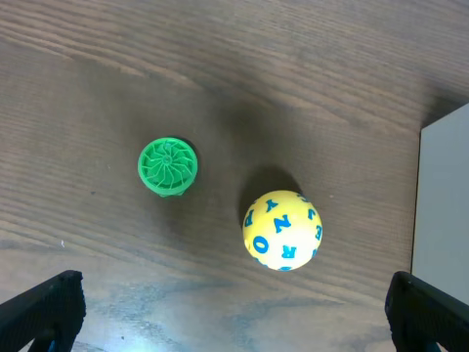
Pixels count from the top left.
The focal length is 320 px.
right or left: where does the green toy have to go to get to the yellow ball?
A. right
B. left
A.
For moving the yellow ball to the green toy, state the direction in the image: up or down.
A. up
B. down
A.
